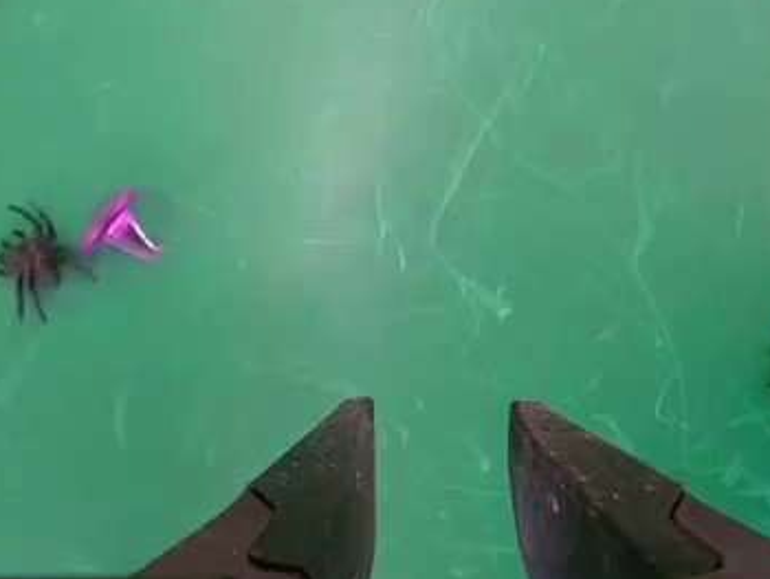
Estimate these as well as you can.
(1) Is the black spider at (25, 258) inside 0.088 m of the manipulator's finger tips?
Solution: No.
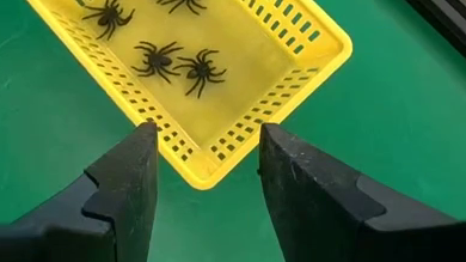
(2) Is the yellow basket at (312, 34) inside 0.2 m of the manipulator's finger tips?
Solution: Yes.
